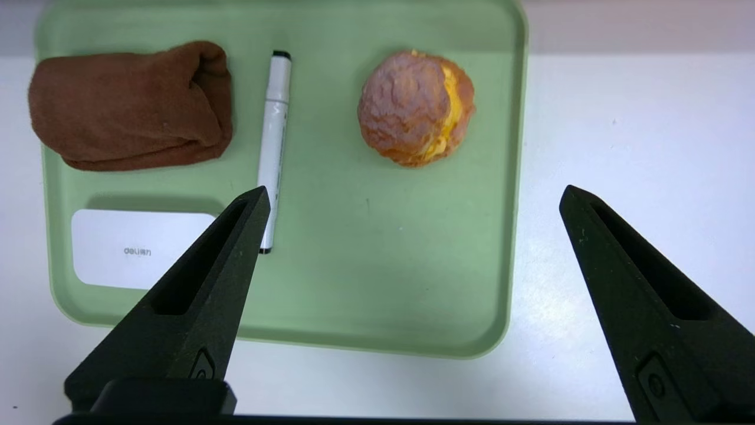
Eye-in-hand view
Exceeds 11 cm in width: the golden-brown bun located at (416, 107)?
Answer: Nope
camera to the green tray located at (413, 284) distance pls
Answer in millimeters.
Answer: ~293 mm
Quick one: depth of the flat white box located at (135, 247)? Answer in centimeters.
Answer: ~28.6 cm
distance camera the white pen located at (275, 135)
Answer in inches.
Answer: ~11.1 in
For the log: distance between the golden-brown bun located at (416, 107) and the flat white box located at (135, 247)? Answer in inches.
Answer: ~9.1 in
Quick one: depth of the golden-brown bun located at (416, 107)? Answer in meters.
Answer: ~0.224 m
